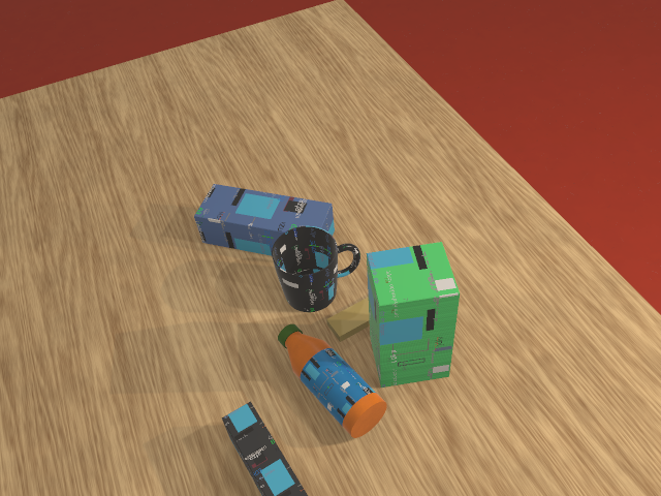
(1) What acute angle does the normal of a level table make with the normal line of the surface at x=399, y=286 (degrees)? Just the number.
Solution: 0
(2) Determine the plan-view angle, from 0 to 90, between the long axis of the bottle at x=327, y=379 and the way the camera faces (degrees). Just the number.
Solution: 34
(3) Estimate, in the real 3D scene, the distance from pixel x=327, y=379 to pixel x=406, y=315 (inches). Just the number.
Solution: 5.2
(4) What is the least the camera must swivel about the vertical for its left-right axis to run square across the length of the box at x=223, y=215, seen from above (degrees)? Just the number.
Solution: 68
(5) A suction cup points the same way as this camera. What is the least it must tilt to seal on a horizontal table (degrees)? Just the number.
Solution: 42
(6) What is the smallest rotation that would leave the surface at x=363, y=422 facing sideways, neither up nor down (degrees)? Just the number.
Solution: 1
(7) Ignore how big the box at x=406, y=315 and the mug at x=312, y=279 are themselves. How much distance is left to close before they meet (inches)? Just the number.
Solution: 2.8
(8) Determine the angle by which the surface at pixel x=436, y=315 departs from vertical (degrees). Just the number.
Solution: 0
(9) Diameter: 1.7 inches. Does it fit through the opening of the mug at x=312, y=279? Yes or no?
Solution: Yes.
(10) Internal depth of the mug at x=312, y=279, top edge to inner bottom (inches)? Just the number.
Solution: 3.2
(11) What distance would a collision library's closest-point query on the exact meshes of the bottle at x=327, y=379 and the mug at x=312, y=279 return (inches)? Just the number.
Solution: 1.6
